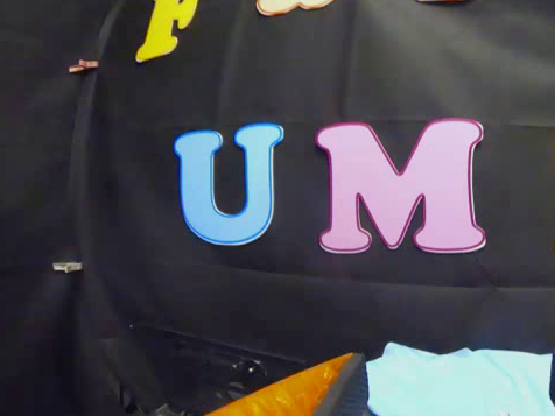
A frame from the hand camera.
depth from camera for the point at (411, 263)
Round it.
73 centimetres
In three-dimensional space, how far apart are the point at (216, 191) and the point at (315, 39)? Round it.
47 centimetres
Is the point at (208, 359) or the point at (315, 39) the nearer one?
the point at (208, 359)
